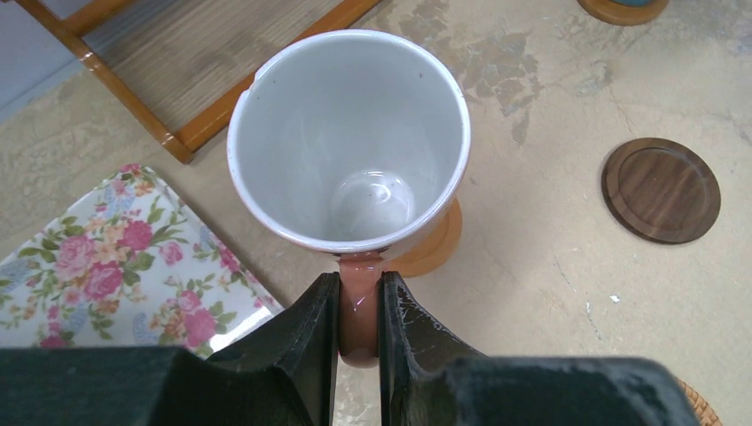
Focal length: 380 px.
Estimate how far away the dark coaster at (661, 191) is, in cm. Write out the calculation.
Real size ≈ 9.2 cm
Opposite edges: (609, 156), (712, 225)
Size in pixels = √((712 - 609)² + (225 - 156)²) = 124 px
Depth = focal length · real size / size in pixels = 380 · 9.2 / 124 = 28.2 cm
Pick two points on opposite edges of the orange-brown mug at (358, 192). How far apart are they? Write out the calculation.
Real size ≈ 7.5 cm
Opposite edges: (228, 131), (431, 227)
Size in pixels = √((431 - 228)² + (227 - 131)²) = 225 px
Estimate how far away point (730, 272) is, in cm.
28.4
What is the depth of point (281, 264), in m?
0.293
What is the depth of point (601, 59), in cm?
34.4
